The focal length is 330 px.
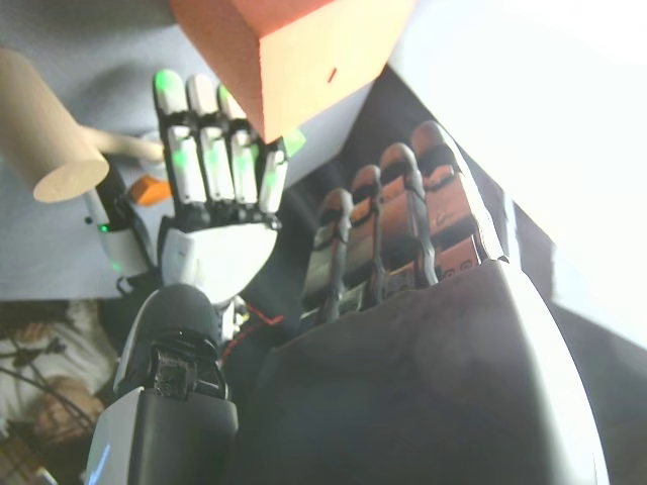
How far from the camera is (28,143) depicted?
17.0 centimetres

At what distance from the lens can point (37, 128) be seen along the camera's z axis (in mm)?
172

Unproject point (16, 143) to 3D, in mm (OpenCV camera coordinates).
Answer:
(-173, -60, 170)

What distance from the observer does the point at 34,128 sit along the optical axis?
0.171 metres

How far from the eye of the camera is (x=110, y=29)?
0.204m

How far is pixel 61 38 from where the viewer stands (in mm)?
187

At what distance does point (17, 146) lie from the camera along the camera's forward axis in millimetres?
170

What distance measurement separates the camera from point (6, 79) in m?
0.172

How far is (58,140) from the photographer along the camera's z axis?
17.4 cm

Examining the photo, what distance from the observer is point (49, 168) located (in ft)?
0.559
